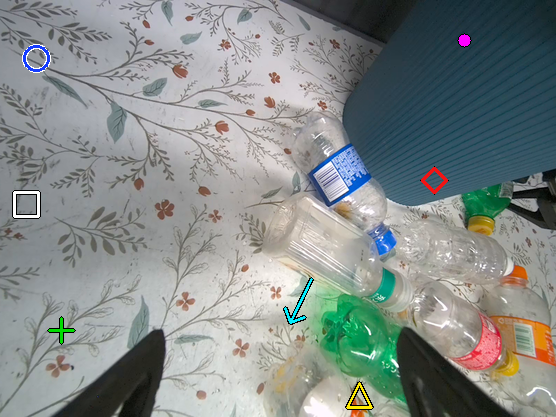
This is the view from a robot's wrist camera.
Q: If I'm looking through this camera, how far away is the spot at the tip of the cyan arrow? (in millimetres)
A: 230mm.
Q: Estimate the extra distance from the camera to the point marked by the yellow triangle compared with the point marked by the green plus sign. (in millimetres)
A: 67mm.
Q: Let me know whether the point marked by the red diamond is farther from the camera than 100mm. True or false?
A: True.
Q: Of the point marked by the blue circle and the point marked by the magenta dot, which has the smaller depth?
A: The point marked by the magenta dot.
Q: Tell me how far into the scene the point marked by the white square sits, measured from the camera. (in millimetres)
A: 181mm.
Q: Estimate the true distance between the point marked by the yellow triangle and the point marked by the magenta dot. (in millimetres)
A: 311mm.
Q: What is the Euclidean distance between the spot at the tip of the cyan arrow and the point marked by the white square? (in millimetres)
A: 237mm.
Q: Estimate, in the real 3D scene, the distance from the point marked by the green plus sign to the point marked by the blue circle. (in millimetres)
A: 221mm.
